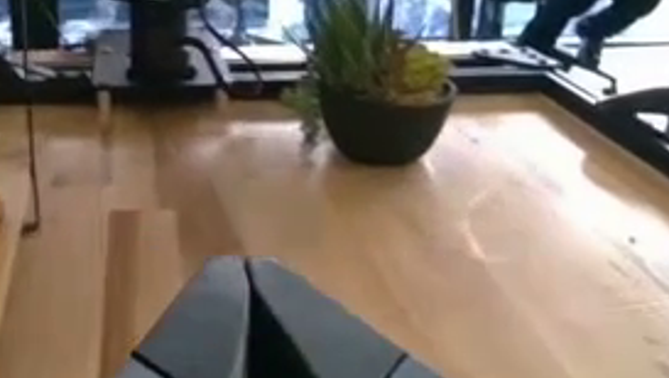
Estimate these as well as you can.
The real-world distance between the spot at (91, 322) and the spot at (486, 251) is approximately 243 mm.
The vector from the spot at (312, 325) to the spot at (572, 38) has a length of 3458 mm.
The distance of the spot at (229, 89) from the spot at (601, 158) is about 317 mm.
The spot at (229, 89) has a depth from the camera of 738 mm.
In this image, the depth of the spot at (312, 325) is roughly 83 mm.
